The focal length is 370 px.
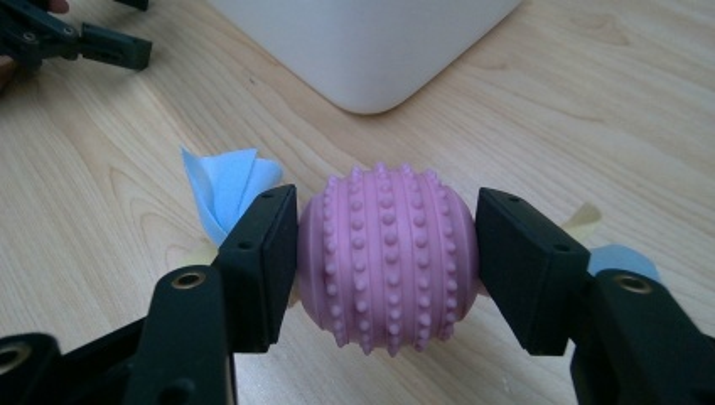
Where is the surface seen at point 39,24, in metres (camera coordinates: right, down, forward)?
(-0.193, -0.108, 0.222)

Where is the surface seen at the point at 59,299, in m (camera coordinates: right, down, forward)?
(-0.166, 0.054, 0.203)

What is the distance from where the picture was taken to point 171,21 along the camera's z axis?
0.957 feet

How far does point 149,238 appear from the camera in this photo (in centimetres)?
21.2

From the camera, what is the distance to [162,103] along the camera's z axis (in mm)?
256

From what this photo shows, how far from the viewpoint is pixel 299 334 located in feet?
0.593

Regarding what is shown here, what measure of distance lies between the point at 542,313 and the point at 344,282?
0.044 metres

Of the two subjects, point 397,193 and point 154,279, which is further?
point 154,279

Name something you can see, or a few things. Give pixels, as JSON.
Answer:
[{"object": "pale blue frill", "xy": [226, 193]}]

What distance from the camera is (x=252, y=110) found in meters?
0.243

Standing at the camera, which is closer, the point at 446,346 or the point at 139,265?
the point at 446,346

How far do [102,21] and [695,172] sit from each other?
1.403ft

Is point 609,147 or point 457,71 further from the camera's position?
point 457,71

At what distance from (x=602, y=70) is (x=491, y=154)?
94mm

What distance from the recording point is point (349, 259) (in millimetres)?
91

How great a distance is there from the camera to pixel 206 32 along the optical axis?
0.280 m

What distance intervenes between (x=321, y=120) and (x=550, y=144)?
0.447 feet

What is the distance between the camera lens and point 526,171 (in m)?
0.202
